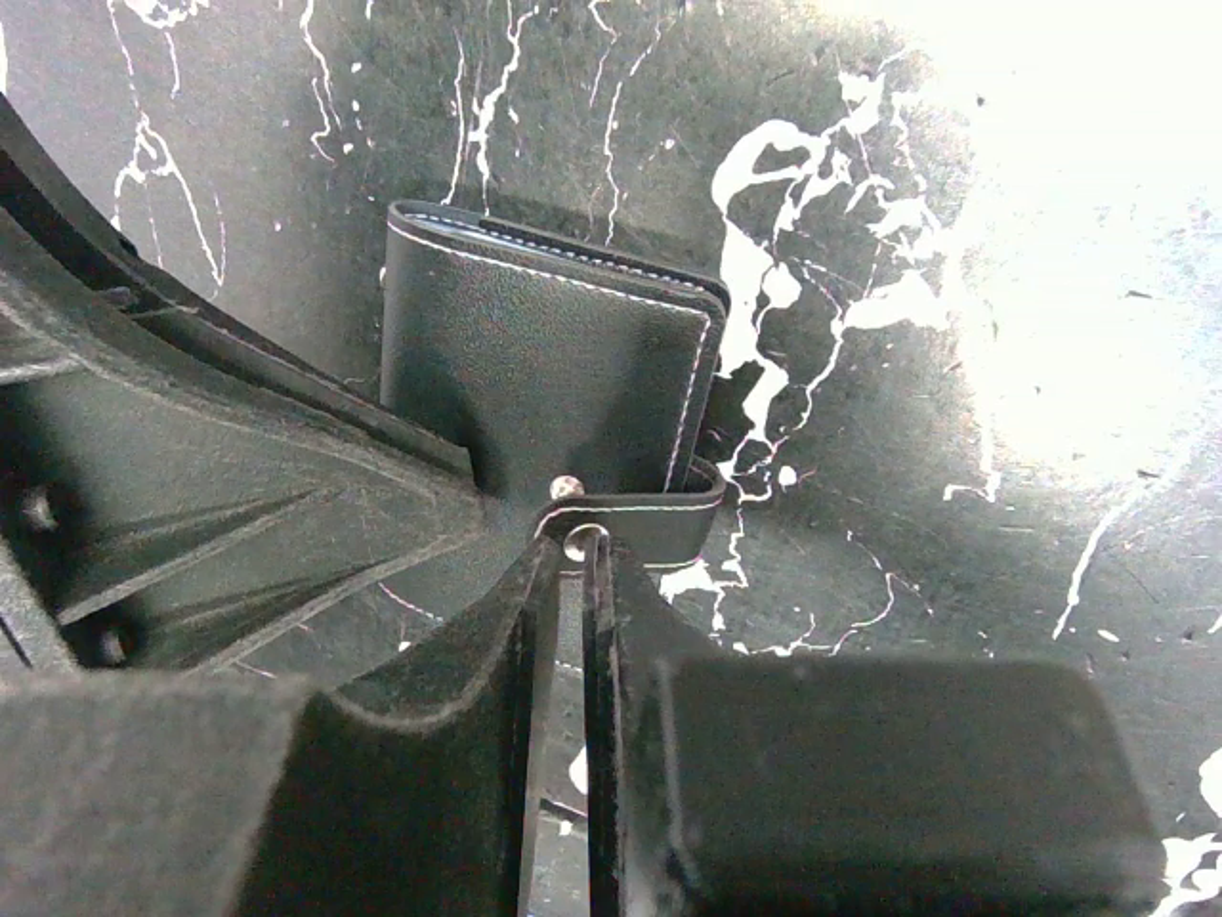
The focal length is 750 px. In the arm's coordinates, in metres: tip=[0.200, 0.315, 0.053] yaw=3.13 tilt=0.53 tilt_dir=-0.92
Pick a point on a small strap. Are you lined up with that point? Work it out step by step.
Small strap: pixel (663, 526)
Where the gripper would land: (578, 540)
Gap right in the image: about 0.015 m
Gap up in the image: about 0.000 m
Image right, in the arm's axes = (cos(yaw), sin(yaw)) = (cos(3.13), sin(3.13)) = (-1.000, 0.012)
Image up, in the arm's axes = (-sin(yaw), cos(yaw)) = (-0.012, -1.000)
Move = gap right * image right + gap up * image up = 0.015 * (-1.000, 0.012) + 0.000 * (-0.012, -1.000) = (-0.015, 0.000) m
New position = tip + move = (0.200, 0.315) + (-0.015, 0.000) = (0.185, 0.315) m
Length of the move = sqrt((-0.015)^2 + 0.000^2) = 0.015 m
Lined up (within 0.02 m)? 0.015 < 0.02, so yes
